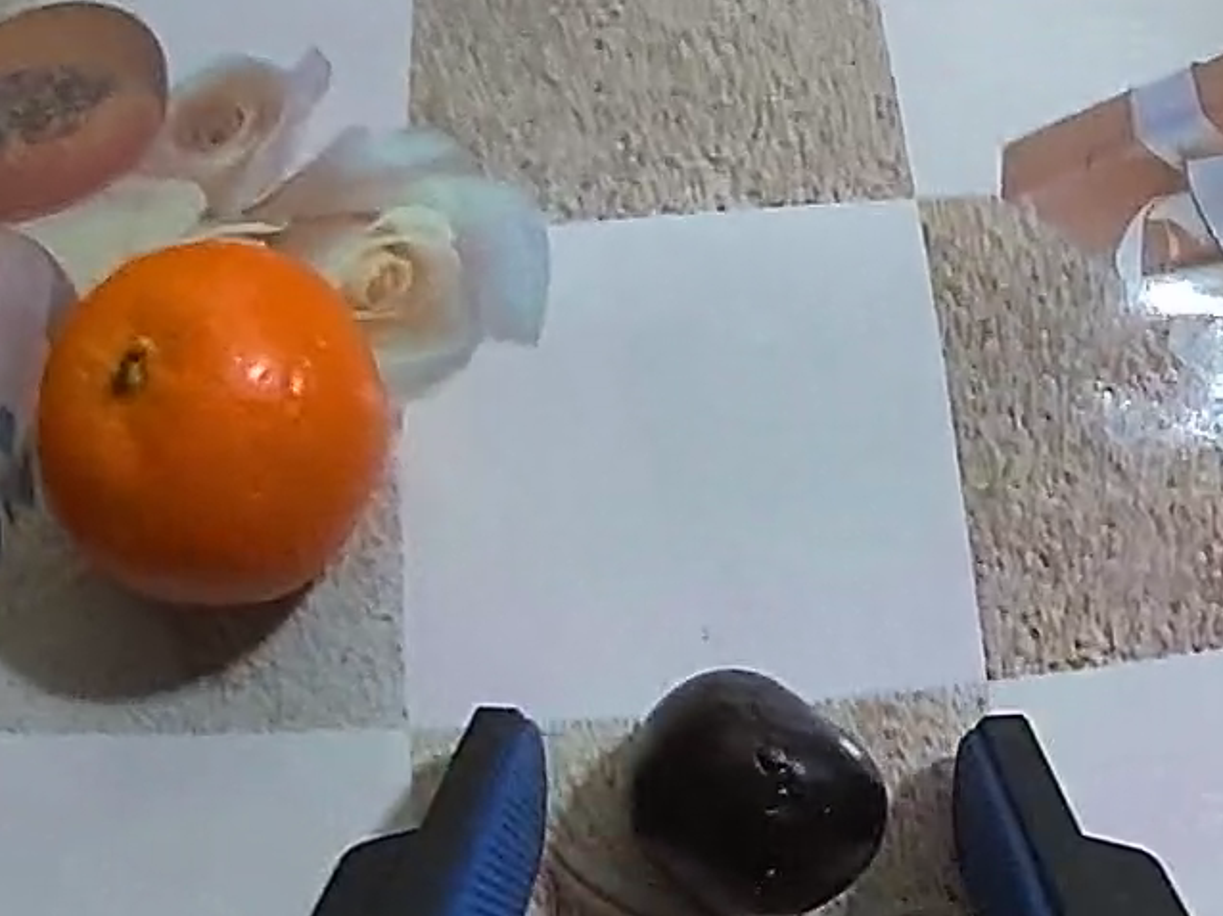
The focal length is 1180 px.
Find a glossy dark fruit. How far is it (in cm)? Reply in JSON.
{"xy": [754, 805], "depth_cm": 10.6}
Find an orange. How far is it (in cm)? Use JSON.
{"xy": [211, 407], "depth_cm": 10.6}
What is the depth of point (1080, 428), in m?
0.14
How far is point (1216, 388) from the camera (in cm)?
14.1
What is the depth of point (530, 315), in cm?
14.4
